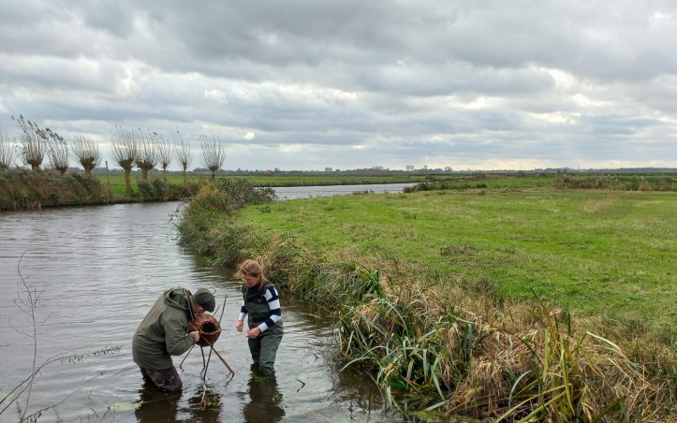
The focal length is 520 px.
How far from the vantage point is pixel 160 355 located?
7.28 m

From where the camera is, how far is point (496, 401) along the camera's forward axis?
6.71 m

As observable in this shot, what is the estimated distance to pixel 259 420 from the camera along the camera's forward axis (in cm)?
691

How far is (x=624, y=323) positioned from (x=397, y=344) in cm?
384

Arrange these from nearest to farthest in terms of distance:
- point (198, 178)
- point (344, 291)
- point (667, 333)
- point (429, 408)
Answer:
point (429, 408)
point (667, 333)
point (344, 291)
point (198, 178)

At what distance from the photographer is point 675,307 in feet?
32.8

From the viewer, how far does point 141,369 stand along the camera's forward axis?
7651mm

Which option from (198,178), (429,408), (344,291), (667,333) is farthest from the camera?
(198,178)

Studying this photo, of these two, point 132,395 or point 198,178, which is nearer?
point 132,395

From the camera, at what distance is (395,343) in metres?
8.37

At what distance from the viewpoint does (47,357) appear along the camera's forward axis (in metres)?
9.37

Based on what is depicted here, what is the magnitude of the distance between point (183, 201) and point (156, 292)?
24.6 m

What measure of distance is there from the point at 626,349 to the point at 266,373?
530cm

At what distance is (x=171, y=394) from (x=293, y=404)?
1795mm

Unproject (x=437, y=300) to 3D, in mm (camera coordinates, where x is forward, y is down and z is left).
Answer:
(9315, 1604, -1780)

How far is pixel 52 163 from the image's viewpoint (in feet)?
184

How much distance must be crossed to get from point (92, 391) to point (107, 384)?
0.29 metres

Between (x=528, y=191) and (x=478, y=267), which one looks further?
(x=528, y=191)

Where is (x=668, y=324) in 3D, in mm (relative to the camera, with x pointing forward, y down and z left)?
(9079, 1995, -5827)

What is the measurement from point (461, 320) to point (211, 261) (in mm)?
13364

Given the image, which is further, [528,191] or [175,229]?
[528,191]

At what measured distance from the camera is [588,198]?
39.9 metres

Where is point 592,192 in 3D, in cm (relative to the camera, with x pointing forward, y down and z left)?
(4848, -179, -2380)
